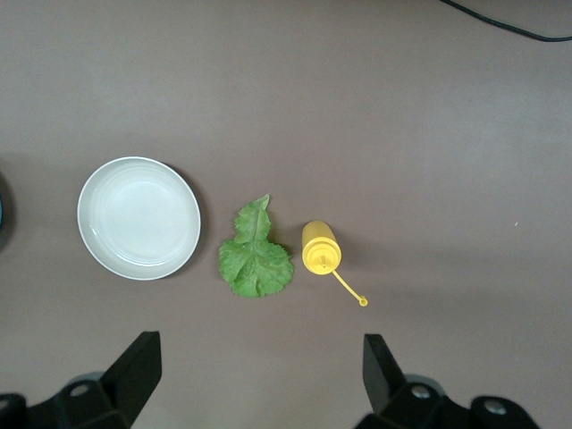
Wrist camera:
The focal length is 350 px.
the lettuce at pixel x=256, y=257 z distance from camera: 22 in.
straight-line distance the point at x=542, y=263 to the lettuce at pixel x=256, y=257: 18 in.
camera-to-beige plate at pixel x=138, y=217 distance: 22 in.
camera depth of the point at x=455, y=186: 21 in.
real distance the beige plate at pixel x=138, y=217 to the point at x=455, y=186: 20 in.
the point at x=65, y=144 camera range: 22 in.
